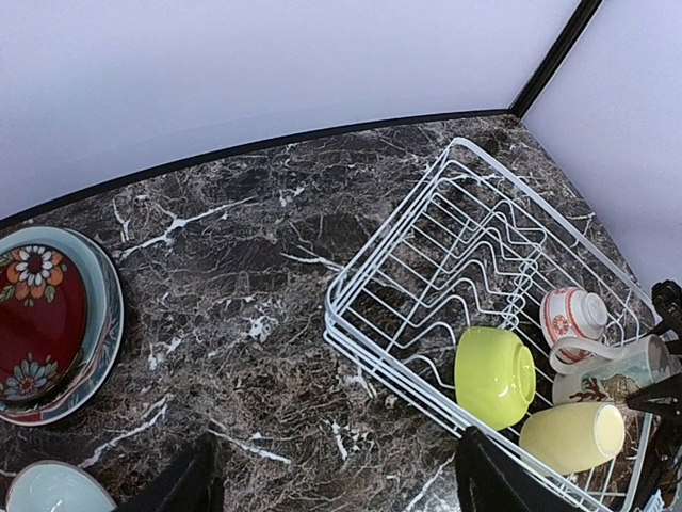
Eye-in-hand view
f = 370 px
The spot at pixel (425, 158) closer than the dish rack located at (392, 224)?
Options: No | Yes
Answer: No
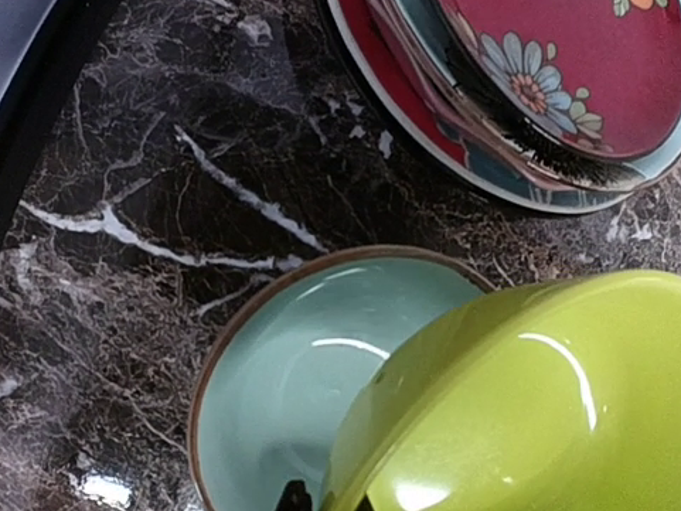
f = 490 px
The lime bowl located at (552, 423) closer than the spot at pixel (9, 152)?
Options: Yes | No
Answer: Yes
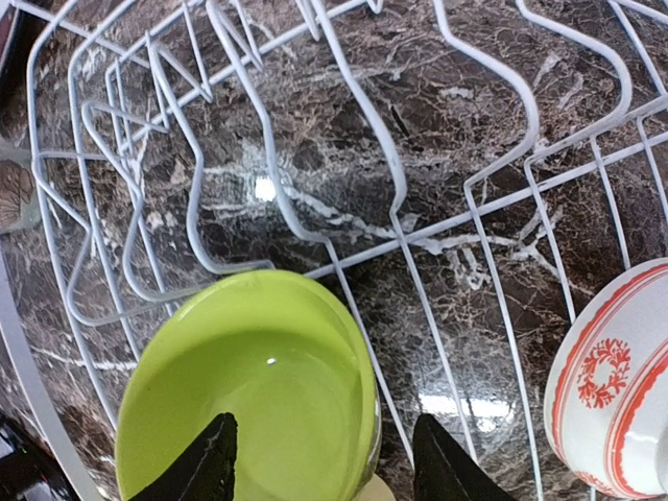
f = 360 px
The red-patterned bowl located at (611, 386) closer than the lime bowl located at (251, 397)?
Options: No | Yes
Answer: Yes
